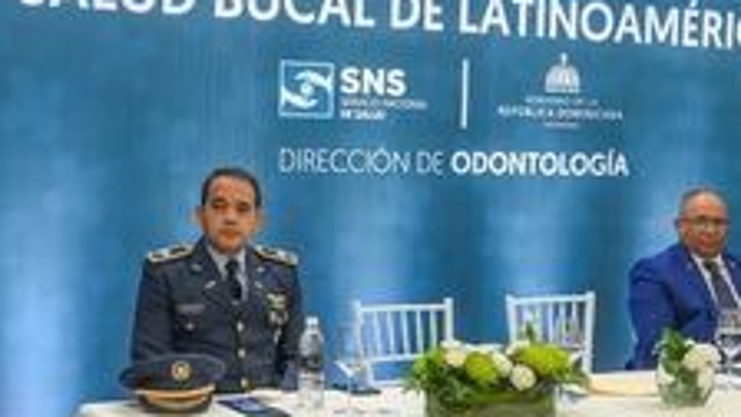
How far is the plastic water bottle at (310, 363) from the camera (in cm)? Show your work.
Edge pixels: (311, 315), (311, 411)
True span ≈ 21.1 cm
Apparent span = 411 - 315 = 96 px
Focal length ≈ 1340 px
Depth = focal length · true span / apparent span = 1340 · 21.1 / 96 = 294.5 cm
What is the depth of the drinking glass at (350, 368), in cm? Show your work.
Edge pixels: (343, 328), (357, 410)
True span ≈ 19.2 cm
Apparent span = √((357 - 343)² + (410 - 328)²) = 83 px
Depth = focal length · true span / apparent span = 1340 · 19.2 / 83 = 310.0 cm
